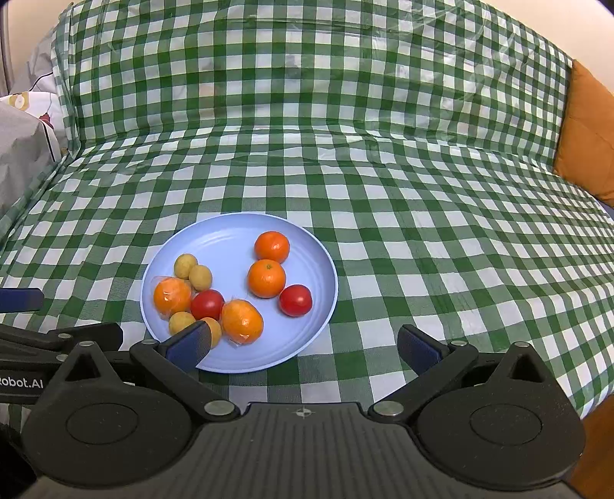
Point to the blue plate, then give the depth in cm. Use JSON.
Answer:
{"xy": [307, 246], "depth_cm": 32.1}

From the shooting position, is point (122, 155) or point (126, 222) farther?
point (122, 155)

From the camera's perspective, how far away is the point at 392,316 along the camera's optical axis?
28.1 cm

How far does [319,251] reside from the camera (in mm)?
310

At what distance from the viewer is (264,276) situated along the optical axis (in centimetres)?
27.4

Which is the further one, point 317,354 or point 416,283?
point 416,283

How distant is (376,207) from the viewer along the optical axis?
41.0cm

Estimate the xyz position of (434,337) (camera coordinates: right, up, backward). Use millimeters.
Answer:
(133, -83, -268)

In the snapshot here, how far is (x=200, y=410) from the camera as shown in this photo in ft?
0.18

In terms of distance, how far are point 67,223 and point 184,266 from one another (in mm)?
266

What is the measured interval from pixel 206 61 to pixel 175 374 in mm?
621

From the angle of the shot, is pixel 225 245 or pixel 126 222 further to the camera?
pixel 126 222

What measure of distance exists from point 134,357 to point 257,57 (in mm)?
611

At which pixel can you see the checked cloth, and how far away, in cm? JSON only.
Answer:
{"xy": [422, 230], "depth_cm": 38.5}

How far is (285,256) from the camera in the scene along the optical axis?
0.31m

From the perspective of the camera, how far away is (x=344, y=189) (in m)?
0.43

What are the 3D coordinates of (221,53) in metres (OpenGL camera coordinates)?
(-0.174, 0.421, -0.467)

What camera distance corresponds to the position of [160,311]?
0.24 m

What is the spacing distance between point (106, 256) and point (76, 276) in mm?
50
